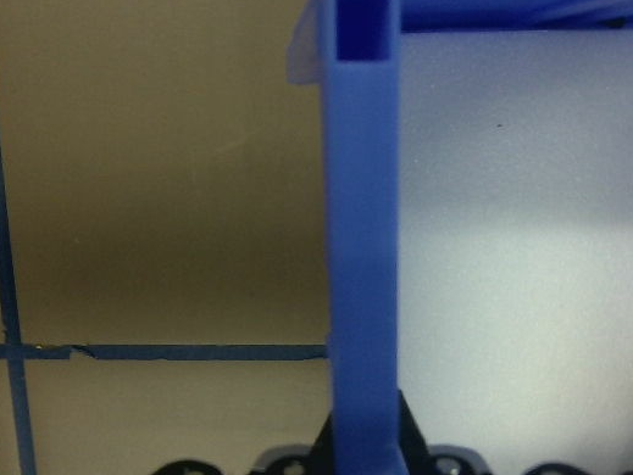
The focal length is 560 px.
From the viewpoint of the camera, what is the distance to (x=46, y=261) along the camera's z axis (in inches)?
13.28

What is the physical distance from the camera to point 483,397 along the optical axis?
0.313m

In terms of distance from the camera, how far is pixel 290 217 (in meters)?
0.328

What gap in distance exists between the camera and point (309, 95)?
0.315 m

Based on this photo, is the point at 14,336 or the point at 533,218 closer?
the point at 533,218

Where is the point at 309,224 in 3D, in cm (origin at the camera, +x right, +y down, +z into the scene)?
(-0.4, -0.8, 32.9)

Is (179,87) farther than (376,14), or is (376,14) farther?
(179,87)

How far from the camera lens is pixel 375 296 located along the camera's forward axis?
0.325 feet

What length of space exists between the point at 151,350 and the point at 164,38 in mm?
183

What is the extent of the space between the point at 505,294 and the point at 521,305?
11 millimetres

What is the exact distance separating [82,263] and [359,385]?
10.83 inches

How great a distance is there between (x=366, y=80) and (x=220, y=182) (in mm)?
245

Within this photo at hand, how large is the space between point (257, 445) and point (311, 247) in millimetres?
131

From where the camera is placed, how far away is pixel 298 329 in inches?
13.43

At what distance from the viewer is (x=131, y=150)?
323 millimetres

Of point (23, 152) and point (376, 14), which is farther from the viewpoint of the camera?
point (23, 152)

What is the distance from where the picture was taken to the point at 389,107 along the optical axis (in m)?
0.089

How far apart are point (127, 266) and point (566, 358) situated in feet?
0.837

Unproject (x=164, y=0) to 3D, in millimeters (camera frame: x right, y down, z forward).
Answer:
(-83, -130, 306)

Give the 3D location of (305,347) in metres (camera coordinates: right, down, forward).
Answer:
(-0.007, 0.067, 0.343)

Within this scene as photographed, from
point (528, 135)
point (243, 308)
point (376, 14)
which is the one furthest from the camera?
point (243, 308)

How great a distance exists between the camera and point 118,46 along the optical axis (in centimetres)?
31.2

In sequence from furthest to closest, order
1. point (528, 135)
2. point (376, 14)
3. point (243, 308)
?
point (243, 308) > point (528, 135) > point (376, 14)
